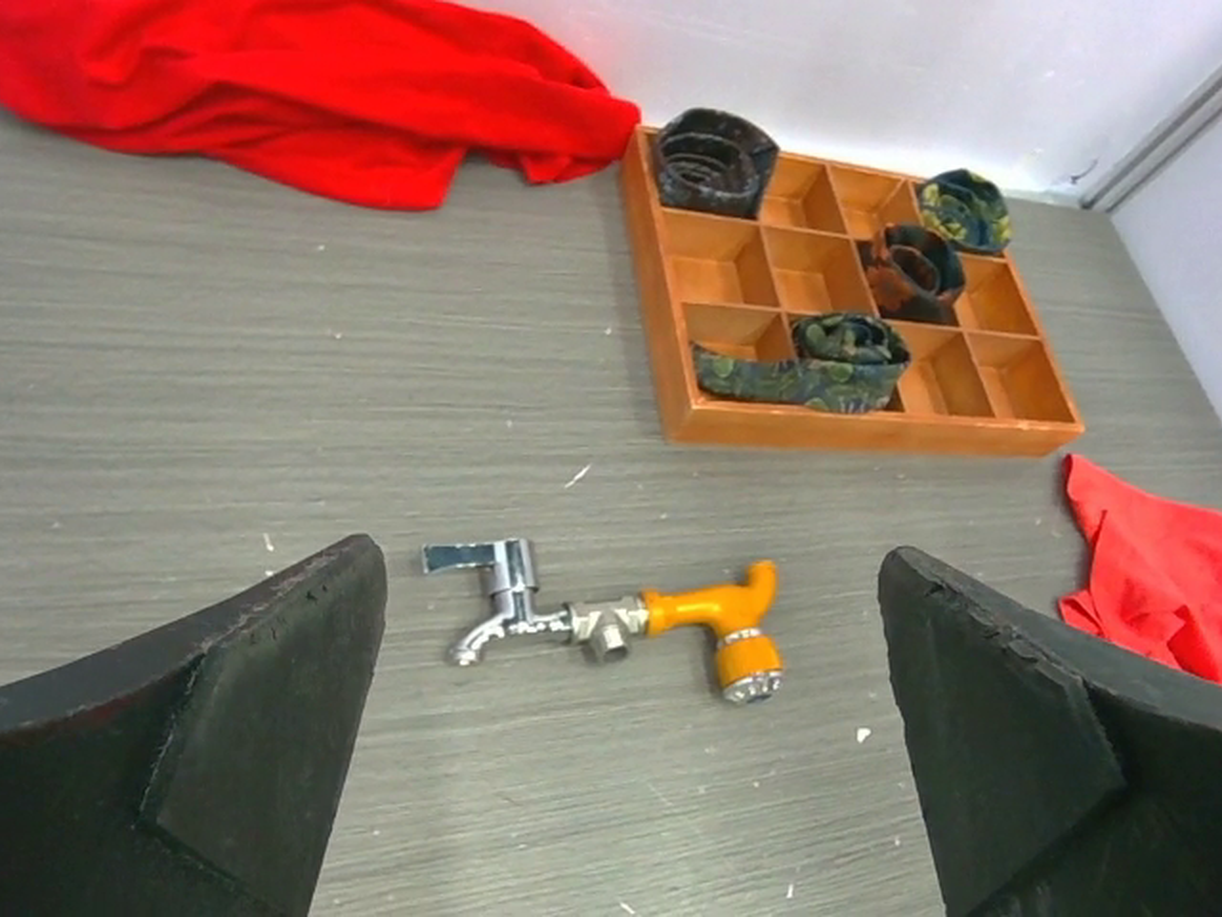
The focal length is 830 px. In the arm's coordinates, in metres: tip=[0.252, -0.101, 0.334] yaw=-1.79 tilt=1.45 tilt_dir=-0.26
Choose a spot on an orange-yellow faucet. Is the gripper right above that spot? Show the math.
Orange-yellow faucet: pixel (728, 606)
Where the gripper would land: (422, 829)
Offset right in the picture ~ 0.158 m
Offset up in the picture ~ 0.126 m
Picture right, in the arm's axes = (cos(yaw), sin(yaw)) = (cos(-1.79), sin(-1.79)) = (-0.217, -0.976)
Picture up, in the arm's axes = (-sin(yaw), cos(yaw)) = (0.976, -0.217)
Move = offset right * picture right + offset up * picture up = 0.158 * (-0.217, -0.976) + 0.126 * (0.976, -0.217) = (0.089, -0.182) m
Target = tip + move = (0.252, -0.101) + (0.089, -0.182) = (0.341, -0.283) m
Distance to move = sqrt(0.089**2 + (-0.182)**2) = 0.203 m
Lined up (within 0.02 m)? 0.203 >= 0.02, so no
